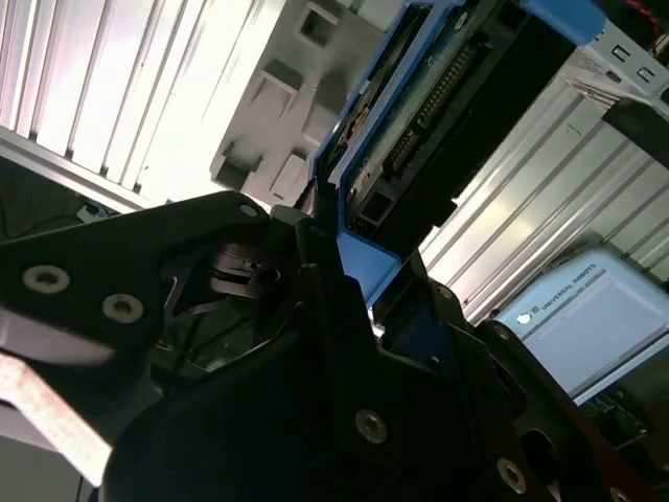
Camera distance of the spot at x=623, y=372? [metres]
About 0.594 m
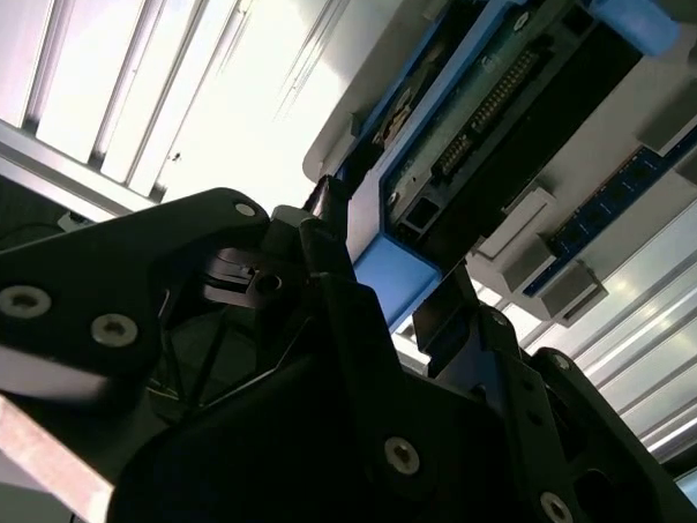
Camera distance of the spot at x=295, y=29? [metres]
About 0.239 m
